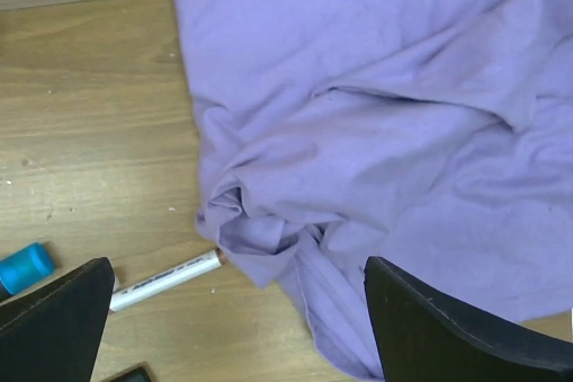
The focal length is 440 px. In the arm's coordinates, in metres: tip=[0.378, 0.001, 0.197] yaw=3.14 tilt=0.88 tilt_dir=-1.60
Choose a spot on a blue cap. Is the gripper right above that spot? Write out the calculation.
Blue cap: pixel (29, 266)
Spot straight below the gripper: (238, 242)
Offset right in the image ~ -0.148 m
Offset up in the image ~ -0.017 m
Image right, in the arm's axes = (cos(yaw), sin(yaw)) = (cos(3.14), sin(3.14)) = (-1.000, 0.002)
Image up, in the arm's axes = (-sin(yaw), cos(yaw)) = (-0.002, -1.000)
Move = offset right * image right + offset up * image up = -0.148 * (-1.000, 0.002) + (-0.017) * (-0.002, -1.000) = (0.148, 0.017) m
Goal = tip + move = (0.378, 0.001) + (0.148, 0.017) = (0.526, 0.018) m
Length of the move = sqrt(0.148**2 + 0.017**2) = 0.149 m
Lined up (within 0.02 m)? 0.149 >= 0.02, so no
